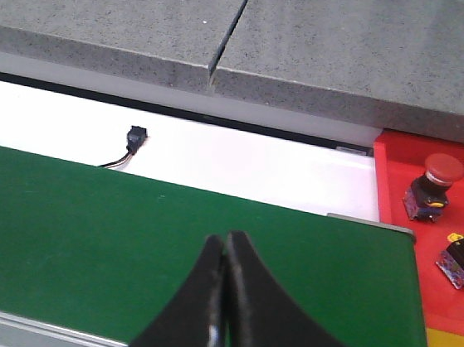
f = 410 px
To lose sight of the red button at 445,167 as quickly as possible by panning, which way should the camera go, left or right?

left

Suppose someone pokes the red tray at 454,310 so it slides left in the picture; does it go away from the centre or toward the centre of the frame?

toward the centre

